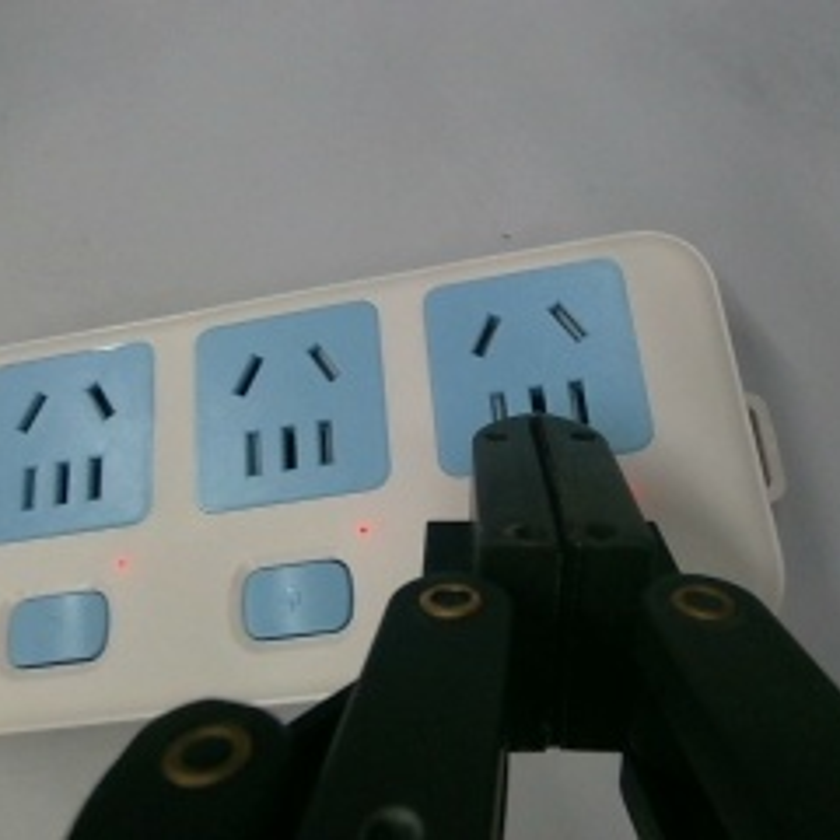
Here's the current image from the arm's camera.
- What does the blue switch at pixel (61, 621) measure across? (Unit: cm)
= 1.1
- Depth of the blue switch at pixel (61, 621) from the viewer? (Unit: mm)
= 125
